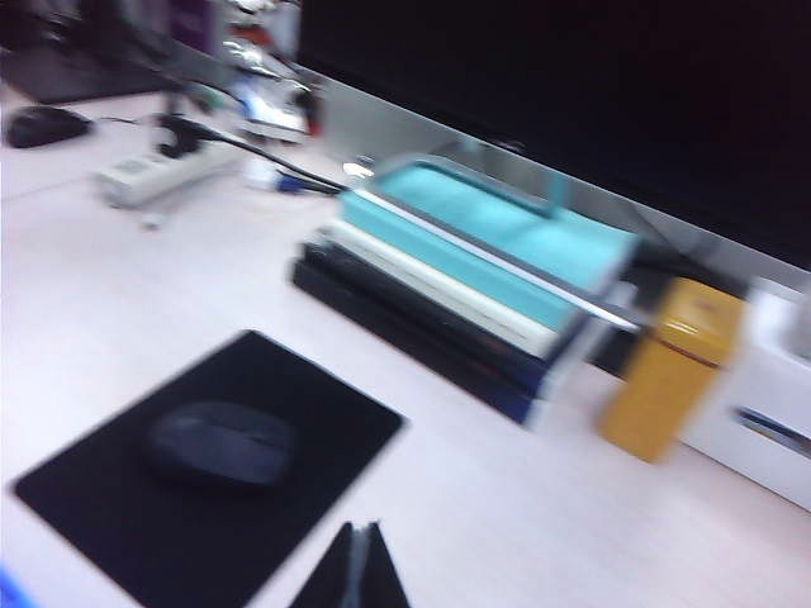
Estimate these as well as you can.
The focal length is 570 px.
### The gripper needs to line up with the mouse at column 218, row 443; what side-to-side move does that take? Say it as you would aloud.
Left thirteen centimetres.

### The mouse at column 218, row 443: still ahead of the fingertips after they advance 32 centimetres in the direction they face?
No.

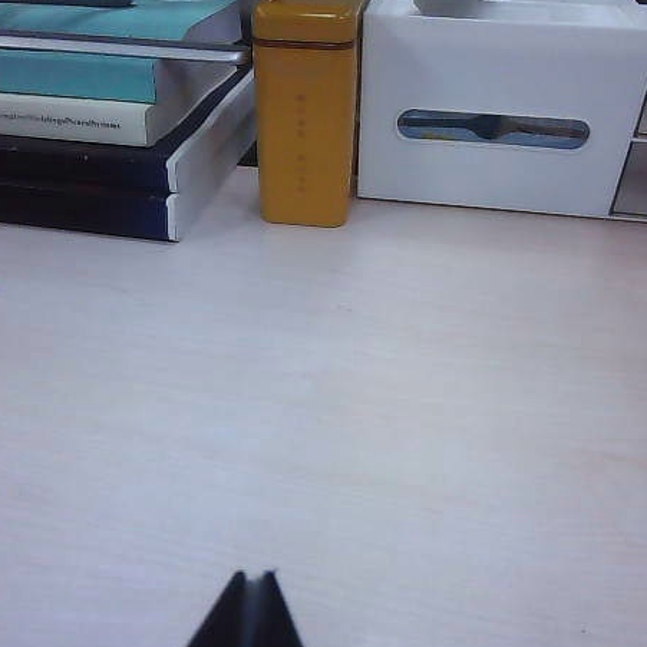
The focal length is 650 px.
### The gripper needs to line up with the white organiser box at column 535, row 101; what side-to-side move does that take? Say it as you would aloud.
Right fourteen centimetres.

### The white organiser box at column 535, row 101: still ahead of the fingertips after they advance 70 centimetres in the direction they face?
No.

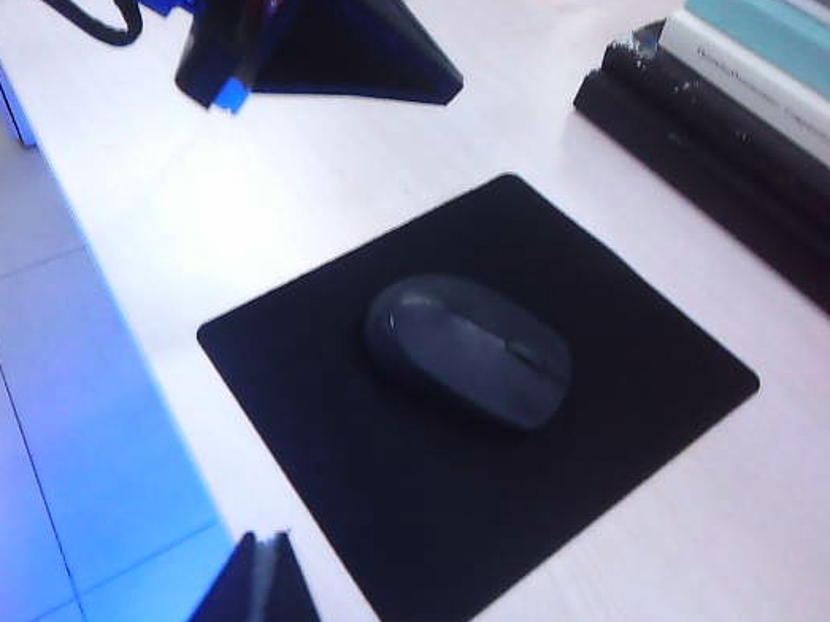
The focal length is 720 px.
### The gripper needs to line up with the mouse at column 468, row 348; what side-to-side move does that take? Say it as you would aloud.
Right seven centimetres.

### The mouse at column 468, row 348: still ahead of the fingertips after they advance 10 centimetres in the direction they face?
Yes.

